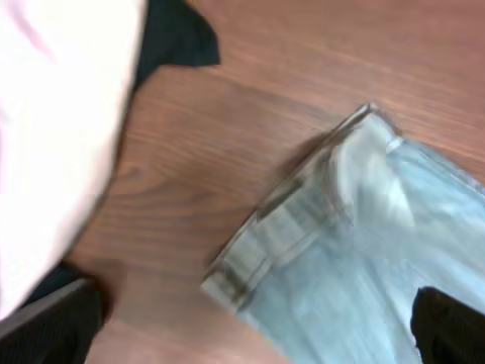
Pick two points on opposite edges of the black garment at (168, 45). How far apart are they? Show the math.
Physical span ~ 5.7 cm
Opposite edges: (141, 45), (217, 45)
Span in pixels = 217 - 141 = 76 px
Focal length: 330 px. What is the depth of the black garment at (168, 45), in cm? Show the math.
Depth = focal length * physical span / span in pixels = 330 * 5.7 / 76 = 24.8 cm
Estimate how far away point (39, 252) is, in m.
0.241
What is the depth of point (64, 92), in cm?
23.3
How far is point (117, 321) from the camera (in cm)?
27.0
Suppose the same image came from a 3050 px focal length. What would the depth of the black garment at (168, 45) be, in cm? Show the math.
Depth = focal length * physical span / span in pixels = 3050 * 5.7 / 76 = 228.8 cm
